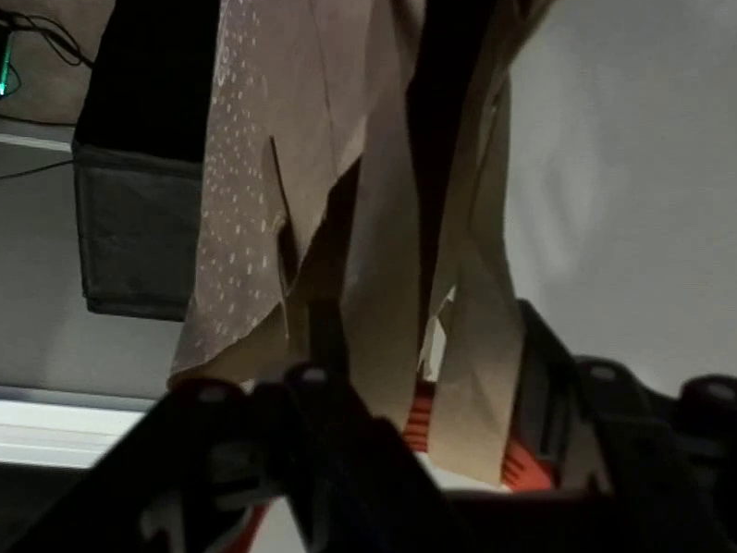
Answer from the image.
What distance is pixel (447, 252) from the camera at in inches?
6.5 in
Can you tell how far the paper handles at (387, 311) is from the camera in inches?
6.5 in
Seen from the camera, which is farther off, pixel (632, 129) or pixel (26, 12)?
pixel (26, 12)
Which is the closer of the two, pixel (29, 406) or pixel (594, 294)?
pixel (594, 294)
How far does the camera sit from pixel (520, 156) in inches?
43.3 in
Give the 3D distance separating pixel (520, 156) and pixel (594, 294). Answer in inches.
12.3 in
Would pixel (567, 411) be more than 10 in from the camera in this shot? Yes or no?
no
